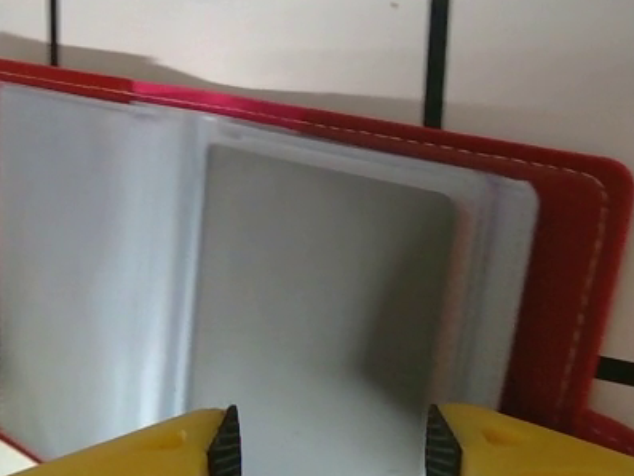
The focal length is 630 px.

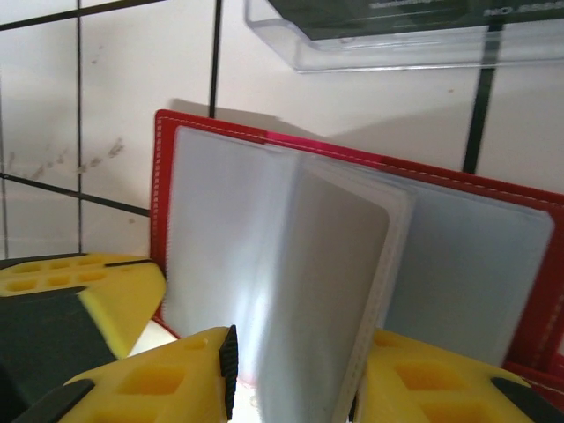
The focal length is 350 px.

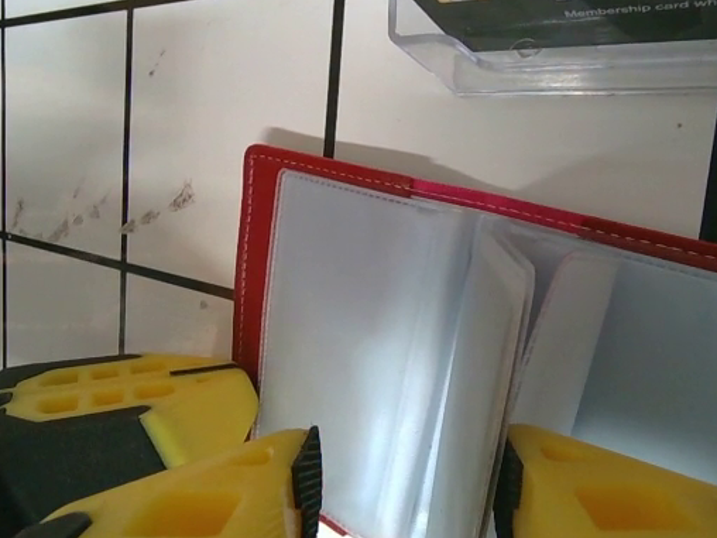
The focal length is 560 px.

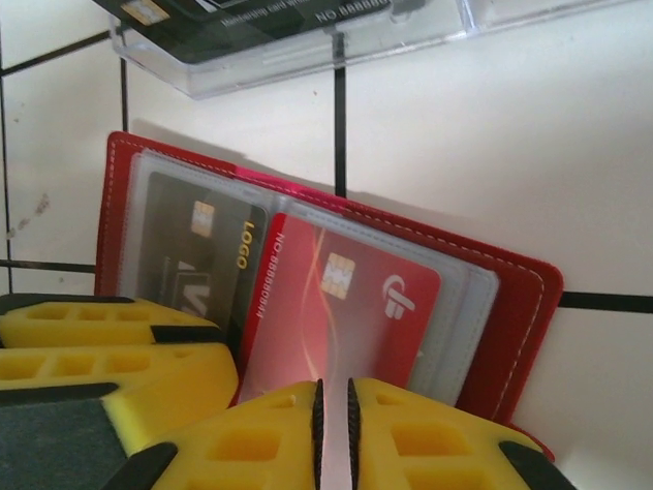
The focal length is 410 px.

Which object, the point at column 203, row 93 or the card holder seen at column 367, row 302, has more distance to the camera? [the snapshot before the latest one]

The point at column 203, row 93, by depth.

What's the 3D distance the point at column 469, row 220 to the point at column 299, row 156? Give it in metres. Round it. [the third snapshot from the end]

My estimate is 0.06 m.

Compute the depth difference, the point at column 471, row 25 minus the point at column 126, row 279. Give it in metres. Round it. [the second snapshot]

I'd say -0.05 m.

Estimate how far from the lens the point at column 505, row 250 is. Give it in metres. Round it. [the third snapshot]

About 0.13 m.

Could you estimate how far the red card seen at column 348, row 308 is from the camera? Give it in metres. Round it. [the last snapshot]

It's 0.11 m away.

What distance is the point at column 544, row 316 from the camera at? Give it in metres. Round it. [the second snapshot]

0.09 m.

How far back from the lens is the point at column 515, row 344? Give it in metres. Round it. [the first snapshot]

That's 0.10 m.

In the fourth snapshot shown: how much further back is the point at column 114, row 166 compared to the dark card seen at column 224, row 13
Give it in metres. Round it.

0.04 m farther.

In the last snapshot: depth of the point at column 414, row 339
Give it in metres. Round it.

Roughly 0.10 m from the viewpoint.

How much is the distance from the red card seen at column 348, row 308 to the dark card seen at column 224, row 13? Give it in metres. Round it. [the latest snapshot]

Roughly 0.09 m in a straight line.

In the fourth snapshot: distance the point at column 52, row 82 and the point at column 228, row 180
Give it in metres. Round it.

roughly 0.13 m

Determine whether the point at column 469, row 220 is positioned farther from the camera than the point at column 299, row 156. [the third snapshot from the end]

No.

